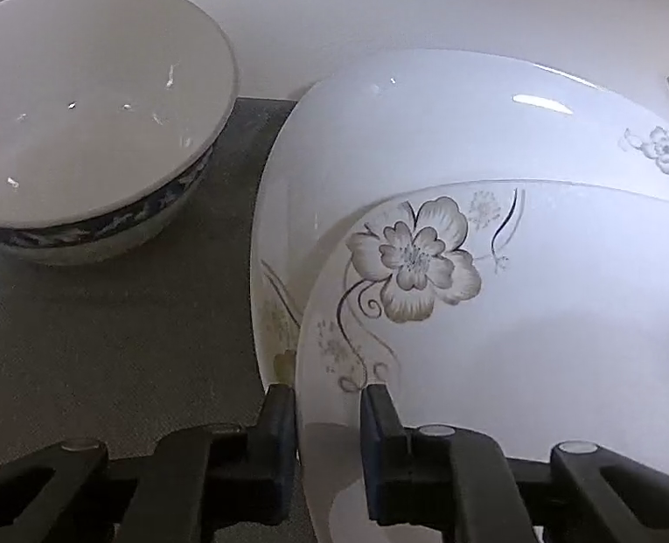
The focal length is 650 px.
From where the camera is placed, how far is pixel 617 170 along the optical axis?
0.264 metres

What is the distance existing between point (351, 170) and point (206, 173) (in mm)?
63

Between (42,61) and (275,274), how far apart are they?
0.130m

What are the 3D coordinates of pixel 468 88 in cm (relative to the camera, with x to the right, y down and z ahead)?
(5.8, -7.8, 26.8)

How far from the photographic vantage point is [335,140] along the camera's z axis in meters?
0.240

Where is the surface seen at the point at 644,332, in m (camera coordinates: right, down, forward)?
(0.112, 0.023, 0.216)

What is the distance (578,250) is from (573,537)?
6.20 inches

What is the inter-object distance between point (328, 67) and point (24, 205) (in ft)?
0.520

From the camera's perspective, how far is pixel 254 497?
9.8 centimetres

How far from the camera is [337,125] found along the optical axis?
0.243 m

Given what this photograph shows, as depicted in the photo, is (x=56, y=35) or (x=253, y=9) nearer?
(x=56, y=35)

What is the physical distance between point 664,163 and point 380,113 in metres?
0.130

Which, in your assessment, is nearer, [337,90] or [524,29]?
[337,90]

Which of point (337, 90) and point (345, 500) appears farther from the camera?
point (337, 90)

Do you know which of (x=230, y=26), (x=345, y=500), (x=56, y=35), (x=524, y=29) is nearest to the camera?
(x=345, y=500)

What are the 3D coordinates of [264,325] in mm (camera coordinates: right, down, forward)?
(-20, 16, 187)

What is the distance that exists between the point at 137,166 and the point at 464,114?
5.37 inches

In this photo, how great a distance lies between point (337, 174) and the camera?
0.233m

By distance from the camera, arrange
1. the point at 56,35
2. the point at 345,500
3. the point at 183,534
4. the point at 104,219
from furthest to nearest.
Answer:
1. the point at 56,35
2. the point at 104,219
3. the point at 345,500
4. the point at 183,534

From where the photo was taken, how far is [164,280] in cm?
23.2

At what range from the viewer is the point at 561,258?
220mm

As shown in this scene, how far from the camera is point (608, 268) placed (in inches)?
8.69

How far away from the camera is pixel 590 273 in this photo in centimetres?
22.0
